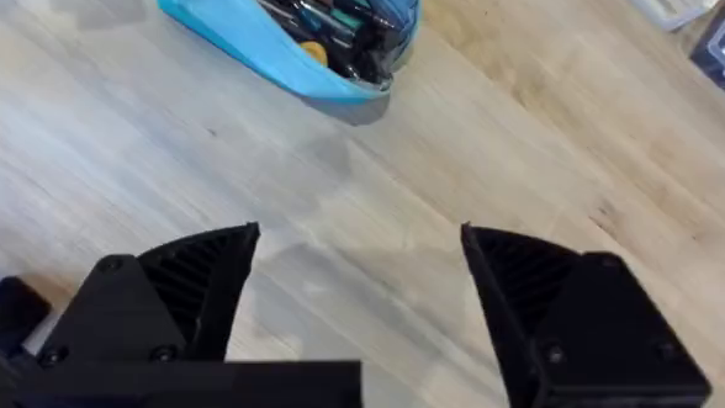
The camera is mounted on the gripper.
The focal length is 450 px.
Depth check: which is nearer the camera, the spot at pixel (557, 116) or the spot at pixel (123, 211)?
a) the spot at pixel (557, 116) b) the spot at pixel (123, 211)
b
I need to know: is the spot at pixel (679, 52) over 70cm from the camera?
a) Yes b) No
b
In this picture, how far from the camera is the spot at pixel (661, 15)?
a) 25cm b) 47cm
b
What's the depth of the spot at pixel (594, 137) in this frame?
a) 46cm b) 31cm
a
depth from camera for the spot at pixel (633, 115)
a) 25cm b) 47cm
b
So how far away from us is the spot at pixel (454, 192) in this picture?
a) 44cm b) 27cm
a
